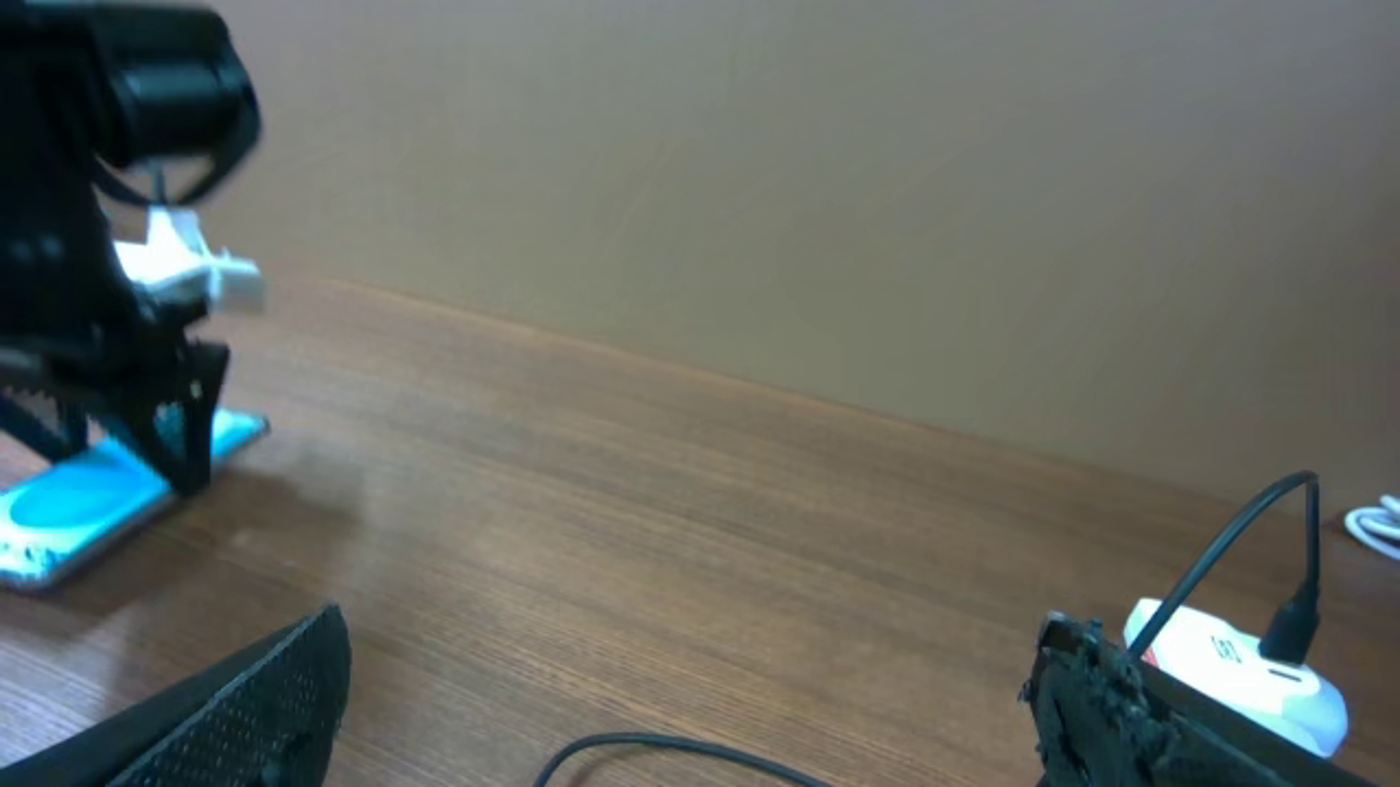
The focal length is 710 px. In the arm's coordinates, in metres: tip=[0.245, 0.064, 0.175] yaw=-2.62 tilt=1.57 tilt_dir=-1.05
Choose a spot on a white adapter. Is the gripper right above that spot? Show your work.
White adapter: pixel (1204, 652)
Going straight down, the gripper lands: below the image
Gap right in the image ≈ 0.240 m
Gap up in the image ≈ 0.159 m
Image right, in the arm's axes = (cos(yaw), sin(yaw)) = (cos(-2.62), sin(-2.62)) = (-0.867, -0.498)
Image up, in the arm's axes = (-sin(yaw), cos(yaw)) = (0.498, -0.867)
Move = gap right × image right + gap up × image up = 0.240 × (-0.867, -0.498) + 0.159 × (0.498, -0.867) = (-0.129, -0.257) m
New position = tip + move = (0.245, 0.064) + (-0.129, -0.257) = (0.116, -0.193) m
Distance to move = √((-0.129)² + (-0.257)²) = 0.288 m
Lined up (within 0.02 m)? 0.288 ≥ 0.02, so no
